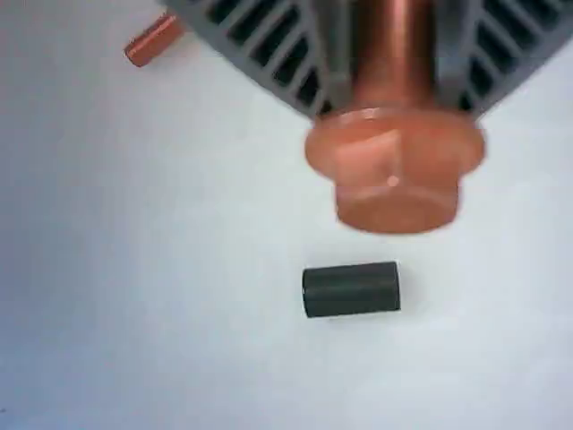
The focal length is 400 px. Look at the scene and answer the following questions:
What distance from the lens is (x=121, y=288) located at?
0.32 metres

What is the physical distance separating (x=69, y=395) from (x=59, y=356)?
29mm

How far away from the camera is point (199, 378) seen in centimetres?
30.4

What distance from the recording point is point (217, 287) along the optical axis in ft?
1.04

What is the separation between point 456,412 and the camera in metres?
0.30

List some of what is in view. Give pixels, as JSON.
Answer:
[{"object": "loose black sleeve", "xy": [350, 288]}, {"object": "copper bolt", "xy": [394, 170]}]

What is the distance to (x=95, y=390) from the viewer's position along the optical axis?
303 millimetres

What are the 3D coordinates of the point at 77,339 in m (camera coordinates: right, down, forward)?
(-0.159, 0.095, 0.310)

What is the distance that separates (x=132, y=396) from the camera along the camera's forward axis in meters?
0.30

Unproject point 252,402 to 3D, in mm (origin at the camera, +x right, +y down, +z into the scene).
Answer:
(-25, 139, 300)

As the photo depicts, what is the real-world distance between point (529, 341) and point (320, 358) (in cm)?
15.9

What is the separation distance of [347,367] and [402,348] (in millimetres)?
44

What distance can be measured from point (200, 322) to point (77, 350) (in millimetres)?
95

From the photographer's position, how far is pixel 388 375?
0.30 meters

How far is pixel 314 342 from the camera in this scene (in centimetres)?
30.8
